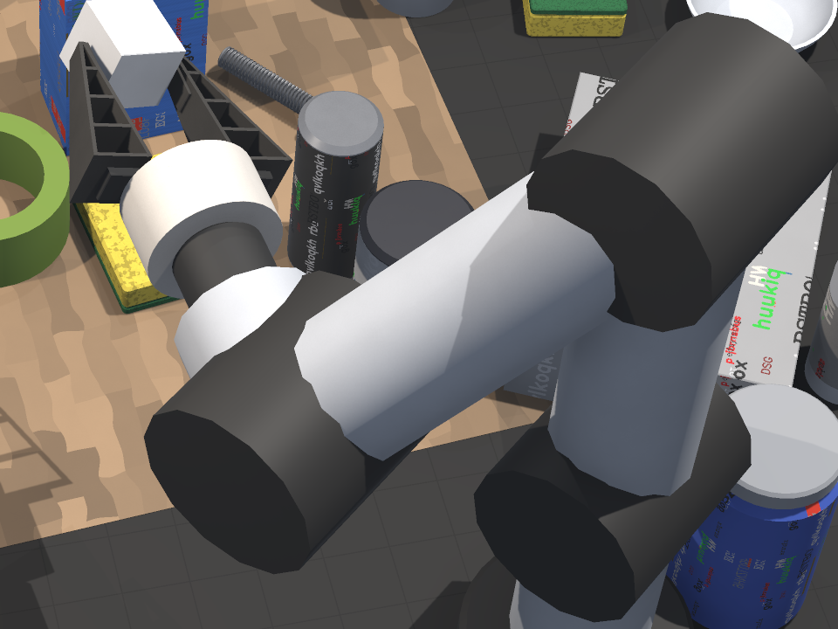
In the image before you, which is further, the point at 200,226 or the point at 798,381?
the point at 798,381

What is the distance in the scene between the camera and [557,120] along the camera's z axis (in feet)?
6.90

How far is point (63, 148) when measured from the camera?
2.05m

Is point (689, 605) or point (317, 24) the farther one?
point (317, 24)

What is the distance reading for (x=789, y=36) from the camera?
2.16 m

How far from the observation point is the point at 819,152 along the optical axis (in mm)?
1481

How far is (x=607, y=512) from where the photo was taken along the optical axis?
1623 millimetres

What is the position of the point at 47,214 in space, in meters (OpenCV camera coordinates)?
(-0.233, -0.063, 1.952)

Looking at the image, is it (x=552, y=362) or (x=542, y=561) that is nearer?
(x=542, y=561)

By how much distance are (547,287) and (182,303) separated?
0.54 metres

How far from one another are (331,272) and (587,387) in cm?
43.1

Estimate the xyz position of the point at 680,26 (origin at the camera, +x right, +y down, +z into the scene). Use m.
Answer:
(0.127, -0.139, 1.506)

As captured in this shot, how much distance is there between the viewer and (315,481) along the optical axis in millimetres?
1524

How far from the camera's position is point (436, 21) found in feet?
7.05

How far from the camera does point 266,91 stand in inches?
81.68

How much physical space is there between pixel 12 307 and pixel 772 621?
0.52 metres

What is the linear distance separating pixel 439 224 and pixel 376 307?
376mm
